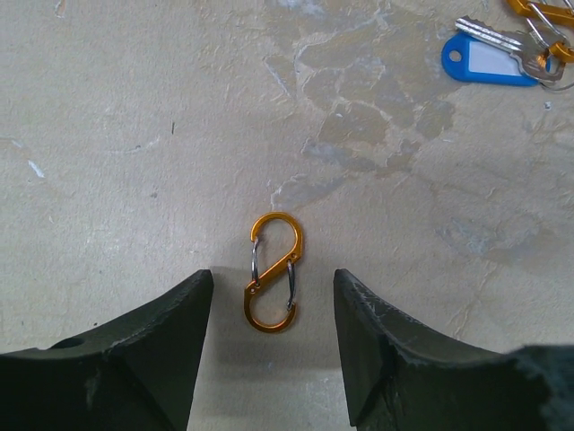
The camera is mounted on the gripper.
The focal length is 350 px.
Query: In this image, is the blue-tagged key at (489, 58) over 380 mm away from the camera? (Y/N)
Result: N
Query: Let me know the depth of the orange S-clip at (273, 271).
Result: 152 mm
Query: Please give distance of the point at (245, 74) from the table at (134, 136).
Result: 56 mm
